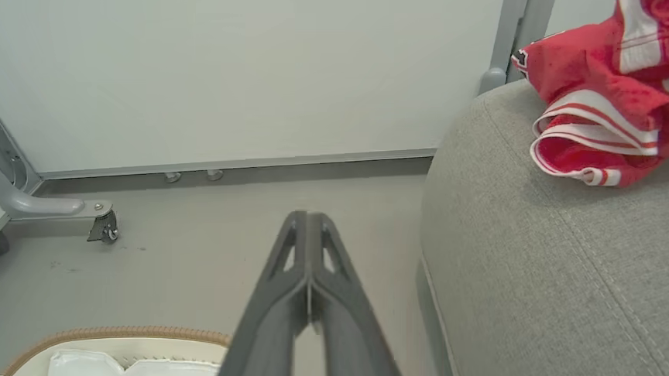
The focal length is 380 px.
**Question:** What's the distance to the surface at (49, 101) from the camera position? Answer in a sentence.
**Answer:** From where the picture was taken, the surface at (49, 101) is about 67.6 cm away.

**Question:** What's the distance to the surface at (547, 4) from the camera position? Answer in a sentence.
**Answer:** From where the picture was taken, the surface at (547, 4) is about 61.7 cm away.

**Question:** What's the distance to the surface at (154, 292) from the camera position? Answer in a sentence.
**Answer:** From where the picture was taken, the surface at (154, 292) is about 62.8 cm away.

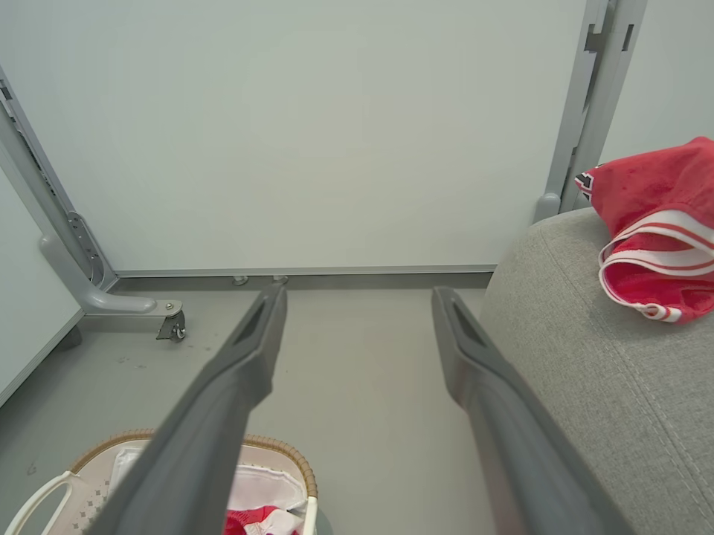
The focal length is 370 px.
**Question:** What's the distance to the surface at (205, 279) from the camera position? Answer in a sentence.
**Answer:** From where the picture was taken, the surface at (205, 279) is about 93.4 cm away.

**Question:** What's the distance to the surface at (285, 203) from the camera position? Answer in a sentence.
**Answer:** From where the picture was taken, the surface at (285, 203) is about 71.7 cm away.

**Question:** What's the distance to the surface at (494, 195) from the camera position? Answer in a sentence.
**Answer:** From where the picture was taken, the surface at (494, 195) is about 68.0 cm away.

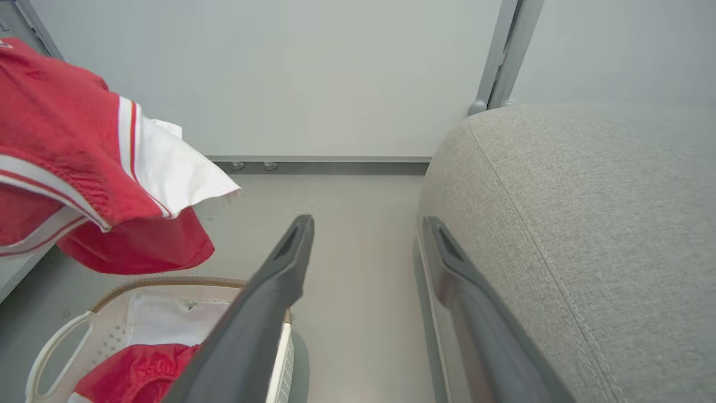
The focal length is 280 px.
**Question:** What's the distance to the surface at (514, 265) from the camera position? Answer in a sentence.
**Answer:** From where the picture was taken, the surface at (514, 265) is about 23.3 cm away.

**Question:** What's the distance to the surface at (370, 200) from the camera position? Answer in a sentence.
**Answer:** From where the picture was taken, the surface at (370, 200) is about 74.0 cm away.

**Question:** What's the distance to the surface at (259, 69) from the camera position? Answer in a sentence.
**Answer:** From where the picture was taken, the surface at (259, 69) is about 60.8 cm away.

